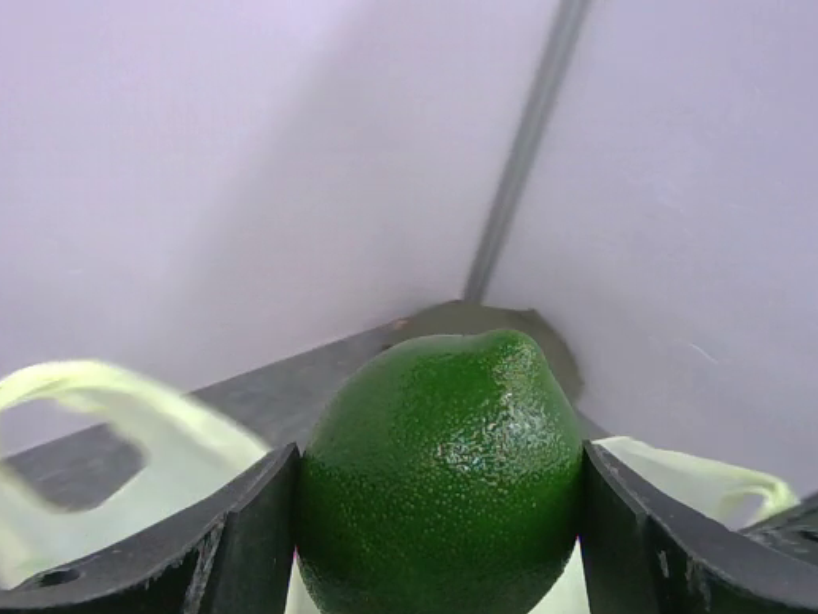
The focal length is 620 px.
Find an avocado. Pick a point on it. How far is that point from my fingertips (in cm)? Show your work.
Where the fingertips would meet: at (441, 460), depth ≈ 14.9 cm
Avocado: at (436, 506), depth ≈ 12.2 cm
Forward = object depth − fingertip depth = 12.2 − 14.9 = -2.7 cm
Right of the fingertips ≈ -0.1 cm
Down from the fingertips ≈ 0.6 cm
Distance = √(forward² + right² + down²) = √((-2.7)² + (-0.1)² + 0.6²) = 2.8 cm
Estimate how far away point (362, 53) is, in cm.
61.7
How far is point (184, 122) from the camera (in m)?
0.538
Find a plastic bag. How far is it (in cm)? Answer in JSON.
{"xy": [194, 448], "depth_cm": 31.6}
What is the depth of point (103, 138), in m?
0.500
